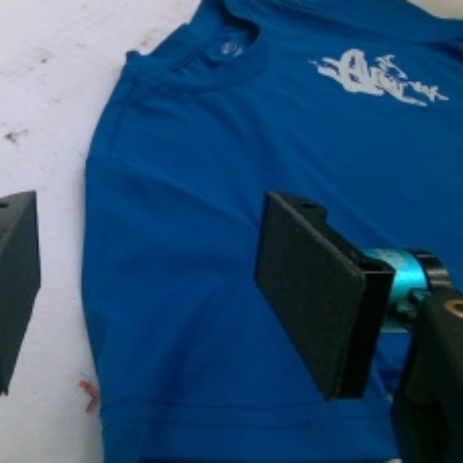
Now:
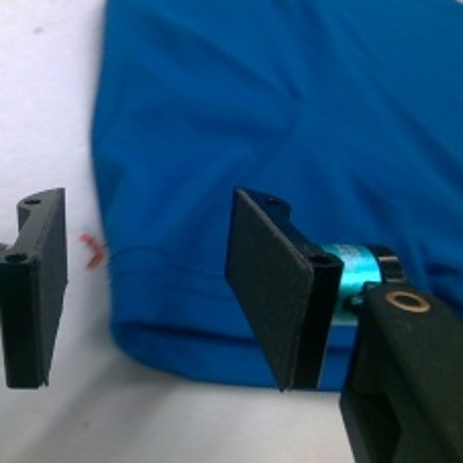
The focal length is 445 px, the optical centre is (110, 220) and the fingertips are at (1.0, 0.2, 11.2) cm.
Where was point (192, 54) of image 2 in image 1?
[162, 198]
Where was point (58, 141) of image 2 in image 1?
[52, 294]
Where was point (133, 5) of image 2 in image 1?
[107, 164]
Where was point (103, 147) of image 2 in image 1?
[91, 300]
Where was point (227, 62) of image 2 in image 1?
[192, 200]
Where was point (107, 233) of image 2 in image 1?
[100, 377]
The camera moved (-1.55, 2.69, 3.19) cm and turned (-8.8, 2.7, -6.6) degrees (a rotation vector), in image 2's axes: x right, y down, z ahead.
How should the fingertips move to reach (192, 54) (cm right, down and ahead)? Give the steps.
In image 1: (162, 198)
Lens distortion: small
Without the rotation = (162, 198) rotated by (8.8, -2.7, 6.6) degrees = (148, 134)
Disparity in y = 134 − 54 = 80 px
Pixels from centre = 134 − 220 = -86 px
Depth = (focal length × move down − pixels from centre × move ahead) / disparity = (445 × 2.69 − (-86) × 3.19) / 80 = (1197.05 − (-274.34)) / 80 = 1471.39 / 80 = 18.4 cm
Right of the camera = (x − centre x) × depth / focal length = (192 − 110) × 18.4 / 445 = 3.4 cm
Down from the camera = (y − centre y) × depth / focal length = (54 − 220) × 18.4 / 445 = -6.9 cm
Offset = (right, down, depth) − fingertips = (3.4, -6.9, 18.4) − (1.0, 0.2, 11.2) = (2.4, -7.1, 7.2) cm
Between the fingers? no
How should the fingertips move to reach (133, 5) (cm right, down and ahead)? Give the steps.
In image 1: (107, 164)
Lens distortion: small
Without the rotation = (107, 164) rotated by (8.8, -2.7, 6.6) degrees = (96, 91)
Disparity in y = 91 − 5 = 86 px
Pixels from centre = 91 − 220 = -129 px
Depth = (focal length × move down − pixels from centre × move ahead) / disparity = (445 × 2.69 − (-129) × 3.19) / 86 = (1197.05 − (-411.51)) / 86 = 1608.56 / 86 = 18.7 cm
Right of the camera = (x − centre x) × depth / focal length = (133 − 110) × 18.7 / 445 = 1.0 cm
Down from the camera = (y − centre y) × depth / focal length = (5 − 220) × 18.7 / 445 = -9.0 cm
Offset = (right, down, depth) − fingertips = (1.0, -9.0, 18.7) − (1.0, 0.2, 11.2) = (0.0, -9.2, 7.5) cm
Between the fingers? no
